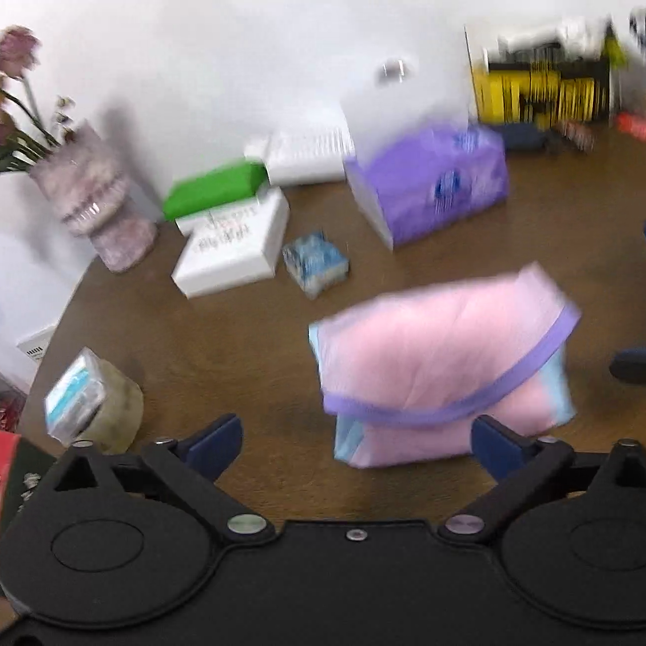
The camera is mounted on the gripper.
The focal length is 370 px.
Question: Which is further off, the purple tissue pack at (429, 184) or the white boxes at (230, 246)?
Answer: the white boxes

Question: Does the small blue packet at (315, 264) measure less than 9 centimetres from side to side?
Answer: yes

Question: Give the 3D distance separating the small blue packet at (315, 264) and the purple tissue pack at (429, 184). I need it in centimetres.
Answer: 13.1 centimetres

